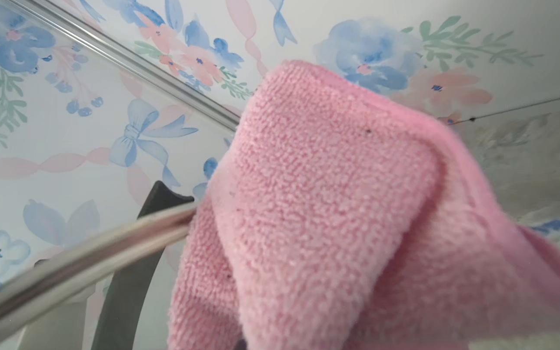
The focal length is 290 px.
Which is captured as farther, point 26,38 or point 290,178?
point 26,38

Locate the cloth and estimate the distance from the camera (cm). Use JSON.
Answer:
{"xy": [335, 206], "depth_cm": 7.6}

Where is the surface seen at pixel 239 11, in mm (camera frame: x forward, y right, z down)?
(405, -58, -219)

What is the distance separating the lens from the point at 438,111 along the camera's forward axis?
41.8 centimetres

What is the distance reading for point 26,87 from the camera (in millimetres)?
580

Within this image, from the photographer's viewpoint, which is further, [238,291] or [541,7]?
[541,7]

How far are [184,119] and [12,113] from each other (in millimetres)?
313

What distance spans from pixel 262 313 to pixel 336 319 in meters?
0.018

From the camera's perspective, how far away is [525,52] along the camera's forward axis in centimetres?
28.8

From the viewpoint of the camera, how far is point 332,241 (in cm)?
7.3

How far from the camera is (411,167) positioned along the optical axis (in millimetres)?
76

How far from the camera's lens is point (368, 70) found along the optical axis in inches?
15.80

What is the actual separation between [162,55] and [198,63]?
90 millimetres

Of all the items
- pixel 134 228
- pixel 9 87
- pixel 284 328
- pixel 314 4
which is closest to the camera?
pixel 284 328

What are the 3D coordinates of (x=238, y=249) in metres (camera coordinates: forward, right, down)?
(0.083, -0.011, 0.019)

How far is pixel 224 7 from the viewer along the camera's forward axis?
1.345ft

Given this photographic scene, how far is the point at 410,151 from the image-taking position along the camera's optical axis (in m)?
0.078

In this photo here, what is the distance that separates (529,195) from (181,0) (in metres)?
0.508
